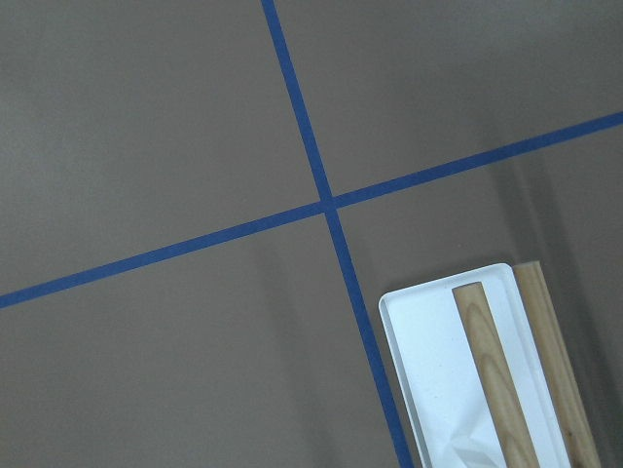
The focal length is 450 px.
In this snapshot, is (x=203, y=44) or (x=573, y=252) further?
(x=203, y=44)

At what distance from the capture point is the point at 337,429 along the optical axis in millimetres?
348

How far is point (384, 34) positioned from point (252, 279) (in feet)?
0.754

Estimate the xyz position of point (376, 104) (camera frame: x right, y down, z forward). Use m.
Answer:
(0.053, -0.108, 0.371)

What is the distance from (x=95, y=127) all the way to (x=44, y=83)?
0.062 meters

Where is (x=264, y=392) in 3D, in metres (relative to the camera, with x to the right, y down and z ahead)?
(-0.037, 0.121, 0.353)

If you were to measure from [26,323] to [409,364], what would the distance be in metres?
0.309

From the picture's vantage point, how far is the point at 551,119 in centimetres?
36.3

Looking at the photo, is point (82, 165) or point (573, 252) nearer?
point (573, 252)

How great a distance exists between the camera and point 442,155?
0.365 m

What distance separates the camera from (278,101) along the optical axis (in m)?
0.375

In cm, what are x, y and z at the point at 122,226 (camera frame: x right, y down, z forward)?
(-15.6, -0.8, 37.2)

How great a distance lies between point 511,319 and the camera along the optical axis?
349 millimetres

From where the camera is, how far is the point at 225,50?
1.254 feet

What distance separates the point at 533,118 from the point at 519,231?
93 millimetres

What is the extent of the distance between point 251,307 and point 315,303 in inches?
2.02

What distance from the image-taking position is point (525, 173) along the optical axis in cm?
36.0

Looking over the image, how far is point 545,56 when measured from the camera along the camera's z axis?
1.209ft

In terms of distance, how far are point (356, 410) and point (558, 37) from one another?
1.121 ft

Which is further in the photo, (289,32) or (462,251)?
(289,32)

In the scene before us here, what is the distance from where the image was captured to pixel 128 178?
1.231ft
